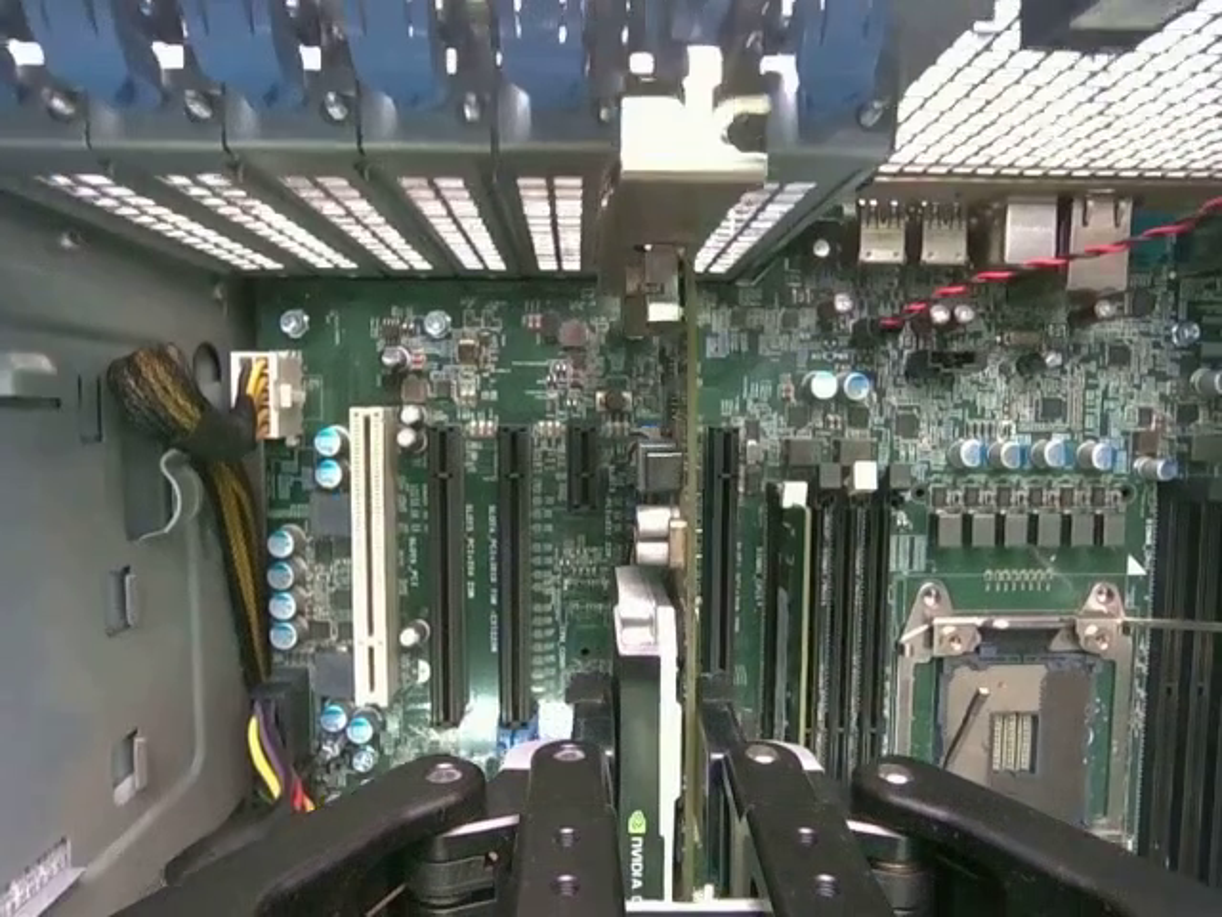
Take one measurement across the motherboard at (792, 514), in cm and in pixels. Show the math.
True size ≈ 27.4 cm
Endpoints: (267, 484), (1153, 536)
Apparent size = √((1153 - 267)² + (536 - 484)²) = 888 px
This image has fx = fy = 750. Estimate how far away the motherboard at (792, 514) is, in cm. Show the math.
Distance = focal length × true size / apparent size = 750 × 27.4 / 888 = 23.1 cm
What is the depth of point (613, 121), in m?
0.114
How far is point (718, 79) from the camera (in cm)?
11.3
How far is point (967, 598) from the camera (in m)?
0.233
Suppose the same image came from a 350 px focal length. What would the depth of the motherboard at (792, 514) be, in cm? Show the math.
Distance = focal length × true size / apparent size = 350 × 27.4 / 888 = 10.8 cm
